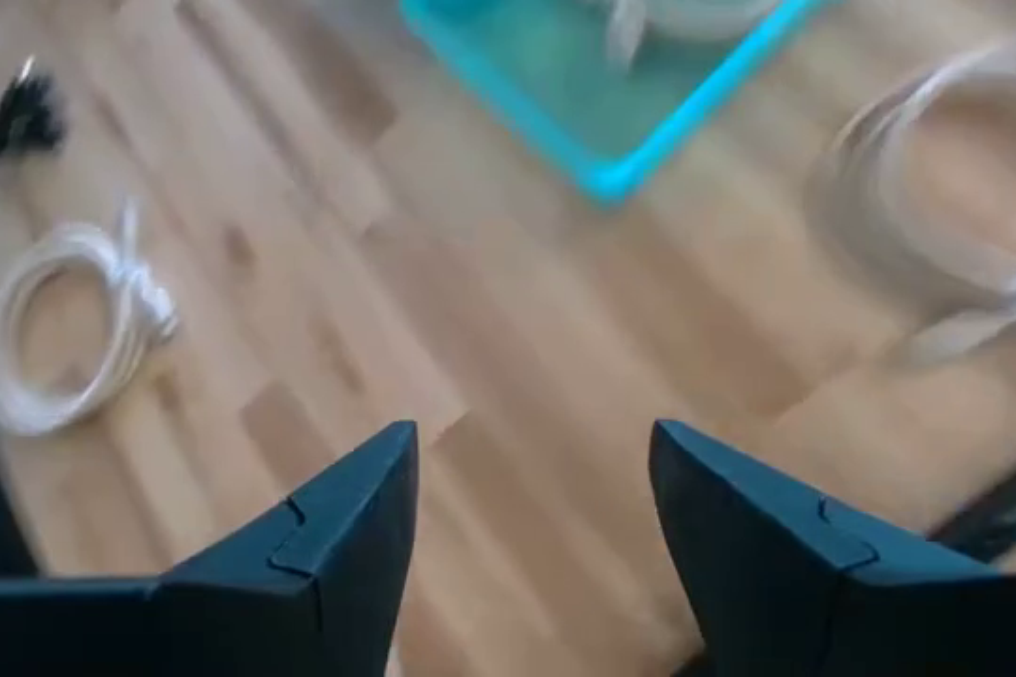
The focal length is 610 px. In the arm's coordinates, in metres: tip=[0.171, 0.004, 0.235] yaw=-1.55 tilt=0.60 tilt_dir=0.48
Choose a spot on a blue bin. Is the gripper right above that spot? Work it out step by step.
Blue bin: pixel (606, 119)
Where the gripper would land: (636, 443)
Gap right in the picture ≈ -0.011 m
Gap up in the picture ≈ 0.205 m
Picture right, in the arm's axes = (cos(yaw), sin(yaw)) = (cos(-1.55), sin(-1.55)) = (0.021, -1.000)
Picture up, in the arm's axes = (-sin(yaw), cos(yaw)) = (1.000, 0.021)
Move = gap right × picture right + gap up × picture up = -0.011 × (0.021, -1.000) + 0.205 × (1.000, 0.021) = (0.205, 0.015) m
Goal = tip + move = (0.171, 0.004) + (0.205, 0.015) = (0.376, 0.019) m
Distance to move = √(0.205² + 0.015²) = 0.206 m
Lined up (within 0.02 m)? 0.206 ≥ 0.02, so no
